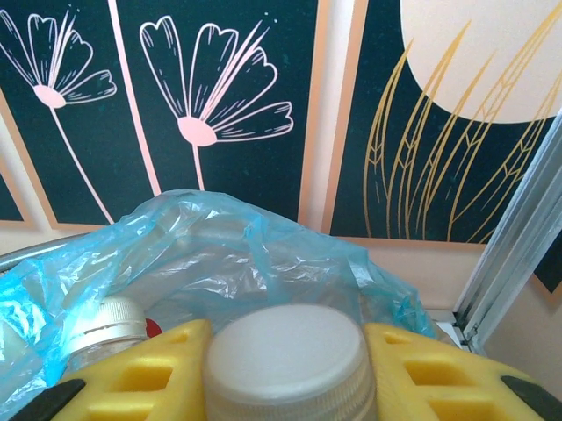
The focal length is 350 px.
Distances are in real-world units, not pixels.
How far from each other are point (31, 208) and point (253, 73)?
0.329 metres

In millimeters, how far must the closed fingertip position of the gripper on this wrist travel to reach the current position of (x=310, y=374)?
30

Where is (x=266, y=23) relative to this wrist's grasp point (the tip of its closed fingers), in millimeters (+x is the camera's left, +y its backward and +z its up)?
(15, -212, 203)

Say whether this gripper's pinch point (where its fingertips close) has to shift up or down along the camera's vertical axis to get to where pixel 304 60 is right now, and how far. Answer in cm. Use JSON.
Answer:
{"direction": "up", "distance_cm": 17.8}

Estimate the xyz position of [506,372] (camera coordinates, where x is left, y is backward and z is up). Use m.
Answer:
(-0.042, -0.063, -0.029)

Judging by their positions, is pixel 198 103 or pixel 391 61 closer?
pixel 391 61

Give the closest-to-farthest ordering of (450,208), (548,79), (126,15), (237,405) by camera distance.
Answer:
1. (237,405)
2. (126,15)
3. (548,79)
4. (450,208)

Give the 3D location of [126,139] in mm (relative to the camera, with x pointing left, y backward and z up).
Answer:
(166, -373, 80)

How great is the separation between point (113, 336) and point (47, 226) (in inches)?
15.61

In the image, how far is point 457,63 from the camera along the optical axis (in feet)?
1.054

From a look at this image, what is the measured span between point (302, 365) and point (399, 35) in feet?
1.064

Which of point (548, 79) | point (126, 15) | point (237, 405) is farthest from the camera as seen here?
point (548, 79)

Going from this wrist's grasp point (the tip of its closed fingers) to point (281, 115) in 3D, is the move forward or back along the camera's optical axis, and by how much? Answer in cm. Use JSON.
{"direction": "forward", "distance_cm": 26.2}

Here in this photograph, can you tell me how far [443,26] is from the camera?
0.304 m

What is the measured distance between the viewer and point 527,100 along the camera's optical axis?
0.340 meters

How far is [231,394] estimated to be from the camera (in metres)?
0.063

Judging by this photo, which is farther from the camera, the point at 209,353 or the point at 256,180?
the point at 256,180

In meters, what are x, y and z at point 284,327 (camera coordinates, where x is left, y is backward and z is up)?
(-0.001, -0.077, -0.025)

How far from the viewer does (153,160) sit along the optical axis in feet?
1.273

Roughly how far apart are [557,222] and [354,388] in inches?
16.74

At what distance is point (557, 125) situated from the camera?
0.351 m

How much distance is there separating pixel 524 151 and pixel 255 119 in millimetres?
292

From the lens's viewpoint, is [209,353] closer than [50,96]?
Yes

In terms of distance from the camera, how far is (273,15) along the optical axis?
0.301 m

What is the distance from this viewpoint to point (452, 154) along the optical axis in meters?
0.377

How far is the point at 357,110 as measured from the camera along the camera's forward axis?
350 millimetres
